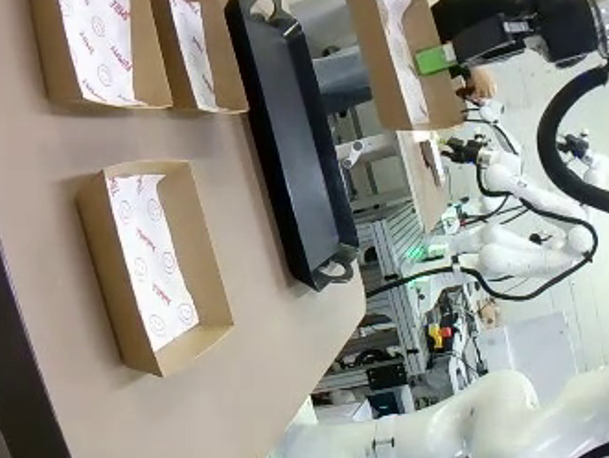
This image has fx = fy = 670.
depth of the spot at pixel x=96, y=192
16.9 in from the camera.
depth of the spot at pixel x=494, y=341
115.3 in from the camera.
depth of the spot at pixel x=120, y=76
20.2 in from the camera.
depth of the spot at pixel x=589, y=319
149.0 in from the camera.
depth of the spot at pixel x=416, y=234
113.0 in from the camera.
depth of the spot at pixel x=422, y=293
108.1 in from the camera.
